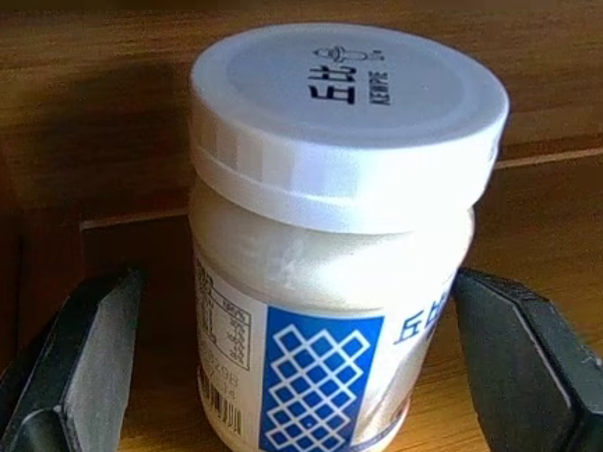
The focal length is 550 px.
Am I right that the surface at x=392, y=307 is closer to the camera than the surface at x=571, y=431, or not? Answer yes or no.
=> No.
the depth at the surface at x=512, y=311? Answer in a sentence.
=> The camera sees the surface at x=512, y=311 at a depth of 90 mm.
What's the distance from my viewpoint to the surface at x=437, y=275? Answer in a sentence.
=> The distance from the camera to the surface at x=437, y=275 is 96 mm.
